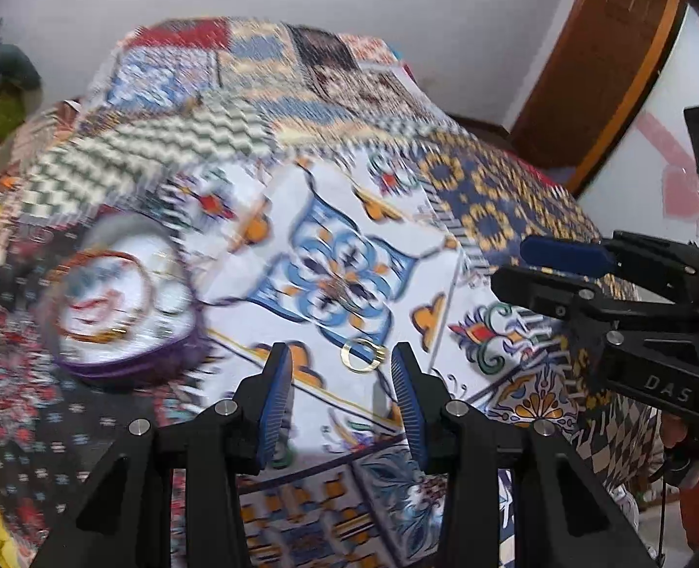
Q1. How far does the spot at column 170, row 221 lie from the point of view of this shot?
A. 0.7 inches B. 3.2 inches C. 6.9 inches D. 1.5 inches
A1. C.

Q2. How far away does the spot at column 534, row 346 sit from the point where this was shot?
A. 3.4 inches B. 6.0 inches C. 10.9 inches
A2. B.

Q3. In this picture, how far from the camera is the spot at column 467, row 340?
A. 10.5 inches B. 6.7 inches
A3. B.

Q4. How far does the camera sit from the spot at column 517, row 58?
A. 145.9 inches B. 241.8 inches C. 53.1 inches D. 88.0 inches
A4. C.

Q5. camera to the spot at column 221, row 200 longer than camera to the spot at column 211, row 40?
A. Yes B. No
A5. B.

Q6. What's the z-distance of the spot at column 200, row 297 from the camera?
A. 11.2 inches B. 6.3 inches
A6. B.

